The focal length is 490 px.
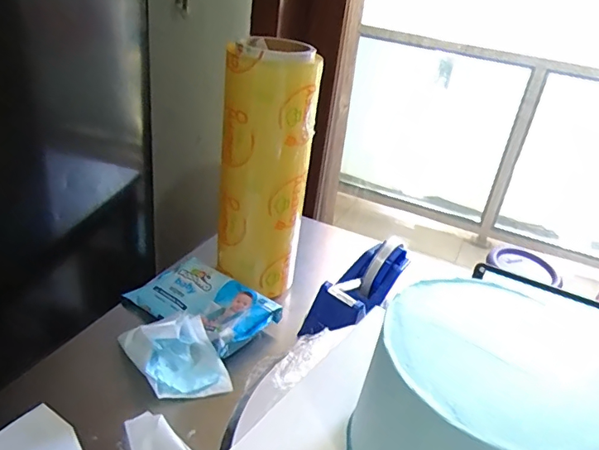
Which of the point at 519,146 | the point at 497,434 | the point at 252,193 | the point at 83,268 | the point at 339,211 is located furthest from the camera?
the point at 339,211

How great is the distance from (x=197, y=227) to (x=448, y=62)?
1.73 m

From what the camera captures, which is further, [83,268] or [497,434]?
[83,268]

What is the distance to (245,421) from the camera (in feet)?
1.08

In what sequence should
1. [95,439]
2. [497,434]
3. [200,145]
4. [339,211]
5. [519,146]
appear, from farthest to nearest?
[339,211], [519,146], [200,145], [95,439], [497,434]

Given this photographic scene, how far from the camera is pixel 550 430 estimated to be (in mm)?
225

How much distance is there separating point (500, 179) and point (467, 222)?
0.26 m

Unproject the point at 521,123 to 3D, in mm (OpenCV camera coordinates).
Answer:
(985, -449, 2176)

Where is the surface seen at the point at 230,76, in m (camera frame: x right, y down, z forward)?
(-0.075, -0.162, 0.535)

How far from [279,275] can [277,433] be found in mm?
332

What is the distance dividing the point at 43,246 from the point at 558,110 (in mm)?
2201

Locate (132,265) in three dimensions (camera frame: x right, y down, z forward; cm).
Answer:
(-33.0, 8.0, 97.3)

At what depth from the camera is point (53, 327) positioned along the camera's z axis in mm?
893

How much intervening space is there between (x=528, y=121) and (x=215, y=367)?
2.05 metres

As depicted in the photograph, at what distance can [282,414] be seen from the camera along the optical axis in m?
0.33

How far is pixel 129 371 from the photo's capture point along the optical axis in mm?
517

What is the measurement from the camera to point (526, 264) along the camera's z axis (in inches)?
23.48

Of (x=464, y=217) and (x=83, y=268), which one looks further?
(x=464, y=217)

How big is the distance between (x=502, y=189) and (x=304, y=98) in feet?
6.63

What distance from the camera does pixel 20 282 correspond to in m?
0.75

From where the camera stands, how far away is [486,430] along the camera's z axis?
0.722 feet

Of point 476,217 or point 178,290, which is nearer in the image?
point 178,290

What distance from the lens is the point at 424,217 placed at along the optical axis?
2545mm
